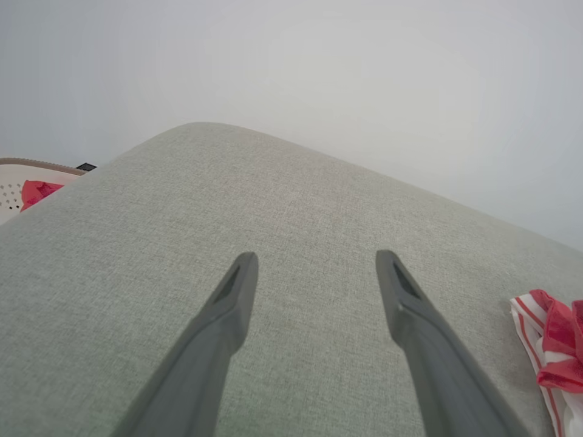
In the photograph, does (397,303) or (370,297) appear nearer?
(397,303)

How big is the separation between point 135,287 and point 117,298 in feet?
0.039

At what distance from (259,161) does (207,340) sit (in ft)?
0.998

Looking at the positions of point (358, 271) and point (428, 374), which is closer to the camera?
point (428, 374)

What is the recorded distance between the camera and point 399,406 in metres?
0.179

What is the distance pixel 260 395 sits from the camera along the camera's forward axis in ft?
0.579

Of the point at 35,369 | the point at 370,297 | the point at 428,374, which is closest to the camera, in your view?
the point at 428,374

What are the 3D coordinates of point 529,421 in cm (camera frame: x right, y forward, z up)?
(15.5, 17.7, -13.4)

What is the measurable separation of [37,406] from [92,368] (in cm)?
2.7

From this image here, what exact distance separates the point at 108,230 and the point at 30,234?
54mm

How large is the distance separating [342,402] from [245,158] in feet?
0.892

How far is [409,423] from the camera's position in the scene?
17.3cm

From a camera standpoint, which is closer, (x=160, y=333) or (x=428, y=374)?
(x=428, y=374)

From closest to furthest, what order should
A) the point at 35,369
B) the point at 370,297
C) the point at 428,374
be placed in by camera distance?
1. the point at 428,374
2. the point at 35,369
3. the point at 370,297

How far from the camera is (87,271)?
0.713 feet

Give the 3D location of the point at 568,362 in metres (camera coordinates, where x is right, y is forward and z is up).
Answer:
(0.195, 0.188, -0.103)

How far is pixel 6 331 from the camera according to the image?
179 mm

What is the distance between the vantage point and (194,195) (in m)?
0.293

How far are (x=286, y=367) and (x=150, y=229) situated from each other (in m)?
0.155

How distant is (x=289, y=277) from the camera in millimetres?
235

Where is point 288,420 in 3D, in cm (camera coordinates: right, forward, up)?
(-0.1, 17.0, -11.4)

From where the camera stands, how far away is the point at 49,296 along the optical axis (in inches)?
7.83

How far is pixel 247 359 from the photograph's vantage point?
0.189m
